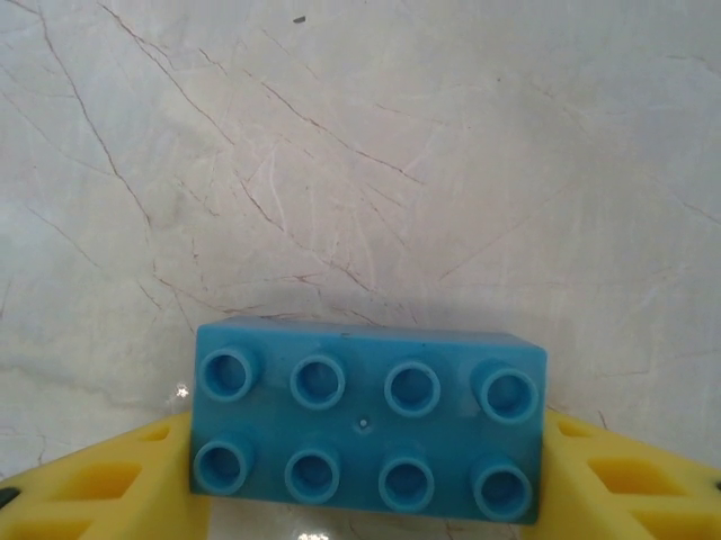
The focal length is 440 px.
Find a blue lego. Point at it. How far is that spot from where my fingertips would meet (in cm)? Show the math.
Where the fingertips would meet: at (362, 438), depth ≈ 9.3 cm
Blue lego: at (331, 415), depth ≈ 7.7 cm
Forward = object depth - fingertip depth = 7.7 - 9.3 = -1.6 cm
Right of the fingertips ≈ -0.6 cm
Down from the fingertips ≈ -1.0 cm
Distance = √(forward² + right² + down²) = √((-1.6)² + (-0.6)² + (-1.0)²) = 2.0 cm
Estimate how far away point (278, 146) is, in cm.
10.2
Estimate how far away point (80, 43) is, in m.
0.106
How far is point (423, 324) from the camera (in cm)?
9.8
